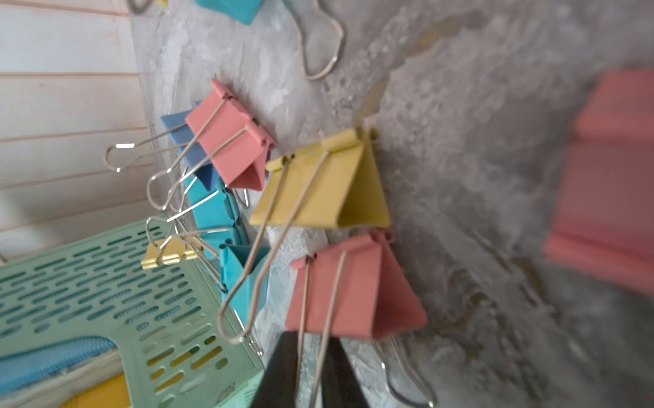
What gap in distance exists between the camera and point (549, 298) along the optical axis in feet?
0.180

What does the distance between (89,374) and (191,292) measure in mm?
91

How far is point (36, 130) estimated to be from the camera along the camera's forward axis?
288 mm

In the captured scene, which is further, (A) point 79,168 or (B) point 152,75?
(A) point 79,168

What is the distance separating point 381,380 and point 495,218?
0.077 metres

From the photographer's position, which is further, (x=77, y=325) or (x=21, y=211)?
(x=21, y=211)

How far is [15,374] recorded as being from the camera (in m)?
0.178

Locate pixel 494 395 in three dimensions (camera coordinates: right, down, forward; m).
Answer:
(0.042, 0.045, 0.070)

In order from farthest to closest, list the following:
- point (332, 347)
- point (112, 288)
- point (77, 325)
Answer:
point (112, 288), point (77, 325), point (332, 347)

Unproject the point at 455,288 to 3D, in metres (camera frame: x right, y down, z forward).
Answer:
(0.032, 0.020, 0.069)

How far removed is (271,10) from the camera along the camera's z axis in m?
0.089

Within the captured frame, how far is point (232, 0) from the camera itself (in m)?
0.084

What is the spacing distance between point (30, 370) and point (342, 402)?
265mm

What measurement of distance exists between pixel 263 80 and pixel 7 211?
1.567 feet

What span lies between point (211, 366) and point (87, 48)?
33.7cm

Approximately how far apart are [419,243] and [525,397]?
3.9 centimetres

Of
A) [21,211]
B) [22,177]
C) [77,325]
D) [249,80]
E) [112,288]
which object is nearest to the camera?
[249,80]

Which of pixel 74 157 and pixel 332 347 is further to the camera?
pixel 74 157

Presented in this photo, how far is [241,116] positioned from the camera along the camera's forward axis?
11.1 centimetres

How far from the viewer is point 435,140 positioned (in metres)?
0.061

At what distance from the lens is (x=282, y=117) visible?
102 mm

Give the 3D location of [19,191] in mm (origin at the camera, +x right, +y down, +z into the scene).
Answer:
(-416, -16, 322)

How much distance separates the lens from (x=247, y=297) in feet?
0.458
